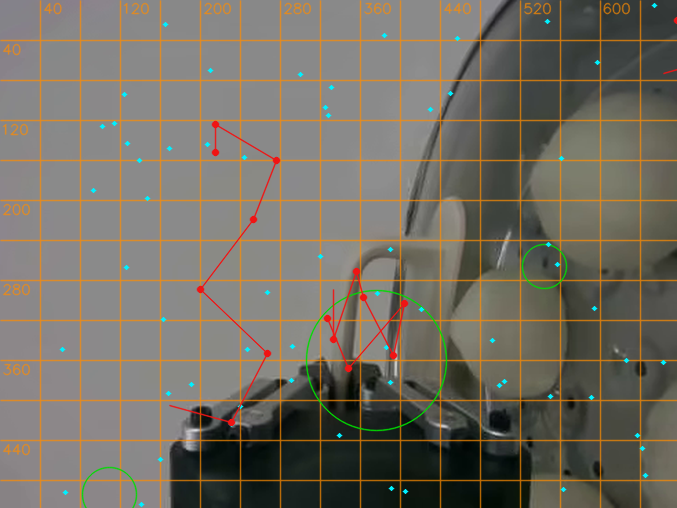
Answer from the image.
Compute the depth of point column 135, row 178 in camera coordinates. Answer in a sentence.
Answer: The camera sees point column 135, row 178 at a depth of 44.1 centimetres.
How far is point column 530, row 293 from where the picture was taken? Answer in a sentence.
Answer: From where the picture was taken, point column 530, row 293 is about 26.3 centimetres away.
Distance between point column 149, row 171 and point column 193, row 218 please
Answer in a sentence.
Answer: Going straight from point column 149, row 171 to point column 193, row 218 covers 6.2 centimetres.
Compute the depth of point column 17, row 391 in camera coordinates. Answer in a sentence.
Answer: From the viewpoint of this photo, point column 17, row 391 is 47.6 centimetres away.
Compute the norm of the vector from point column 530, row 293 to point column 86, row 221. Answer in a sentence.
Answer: As the crow flies, point column 530, row 293 to point column 86, row 221 is 41.2 centimetres.
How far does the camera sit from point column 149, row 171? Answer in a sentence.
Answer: The camera depth at point column 149, row 171 is 44.1 centimetres.
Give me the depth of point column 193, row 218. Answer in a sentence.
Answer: The estimated depth of point column 193, row 218 from the camera is 45.8 centimetres.
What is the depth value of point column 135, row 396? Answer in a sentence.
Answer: The distance from the camera to point column 135, row 396 is 49.5 centimetres.
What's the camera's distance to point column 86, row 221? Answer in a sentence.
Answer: Point column 86, row 221 appears at a camera distance of 44.7 centimetres.
